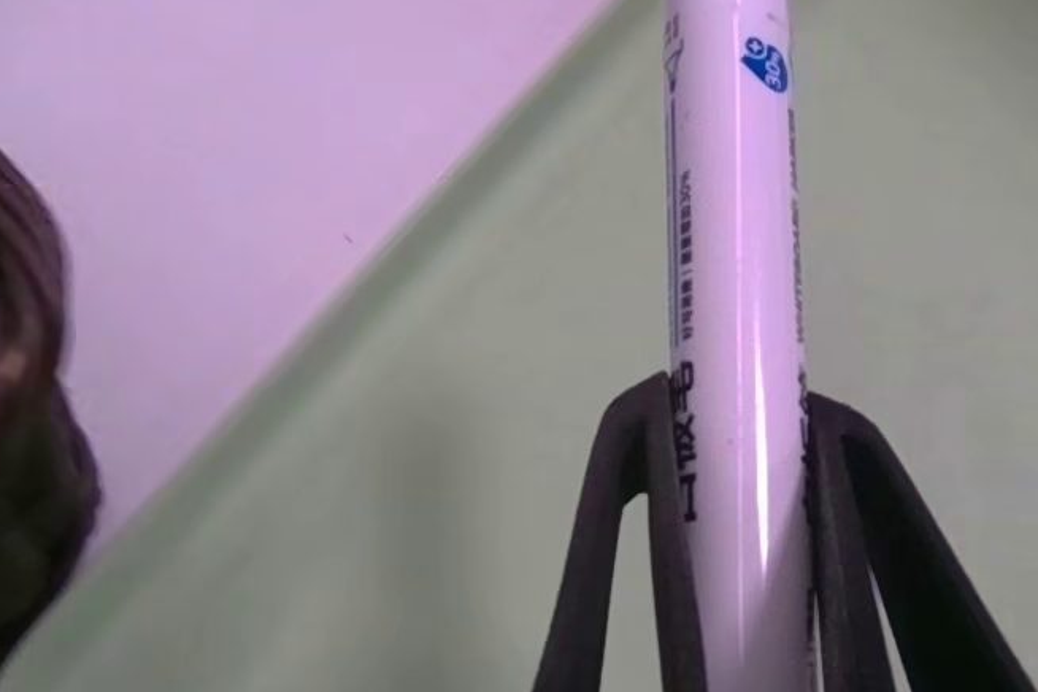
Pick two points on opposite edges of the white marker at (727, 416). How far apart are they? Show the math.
Physical size ≈ 1.5 cm
Endpoints: (673, 420), (804, 412)
Apparent size = √((804 − 673)² + (420 − 412)²) = 131 px
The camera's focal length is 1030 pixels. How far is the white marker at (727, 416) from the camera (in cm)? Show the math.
Distance from the camera = focal length × physical size / apparent size = 1030 × 1.5 / 131 = 11.8 cm
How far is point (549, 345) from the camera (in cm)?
24.8
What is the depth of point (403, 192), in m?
0.268
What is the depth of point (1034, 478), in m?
0.231
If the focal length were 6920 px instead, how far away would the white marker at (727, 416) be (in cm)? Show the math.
Distance from the camera = focal length × physical size / apparent size = 6920 × 1.5 / 131 = 79.2 cm
